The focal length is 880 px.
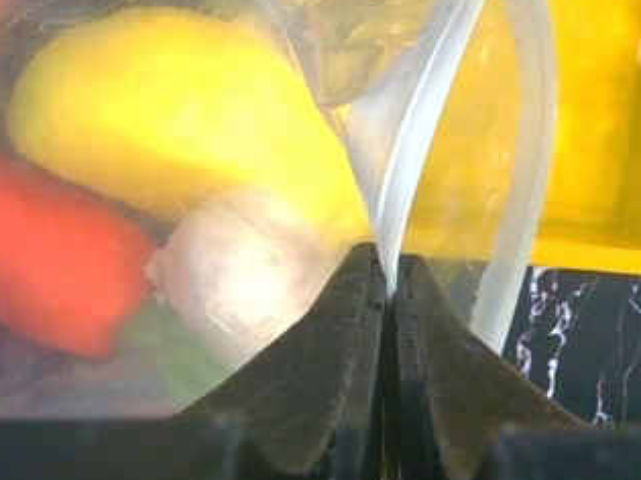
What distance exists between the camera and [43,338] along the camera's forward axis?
0.814 feet

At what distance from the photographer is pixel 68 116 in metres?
0.234

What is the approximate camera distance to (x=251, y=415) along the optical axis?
0.082 m

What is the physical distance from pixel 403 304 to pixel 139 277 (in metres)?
0.130

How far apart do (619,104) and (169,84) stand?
31.0 centimetres

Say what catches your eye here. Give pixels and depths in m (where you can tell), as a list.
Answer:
- white garlic (235, 265): 0.218 m
- zipper strip (536, 49)
- yellow fruit (165, 102): 0.229 m

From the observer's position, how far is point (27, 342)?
0.251 metres

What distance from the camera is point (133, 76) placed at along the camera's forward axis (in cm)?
23.2

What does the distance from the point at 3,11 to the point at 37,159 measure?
5.1 cm

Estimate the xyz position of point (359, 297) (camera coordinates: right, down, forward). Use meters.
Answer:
(0.005, 0.007, 0.117)

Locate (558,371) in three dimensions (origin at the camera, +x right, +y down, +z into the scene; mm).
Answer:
(132, 72, 484)

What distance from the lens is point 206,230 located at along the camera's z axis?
22.2 centimetres

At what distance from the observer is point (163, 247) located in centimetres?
22.8

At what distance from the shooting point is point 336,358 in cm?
9.6

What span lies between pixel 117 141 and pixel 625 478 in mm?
211
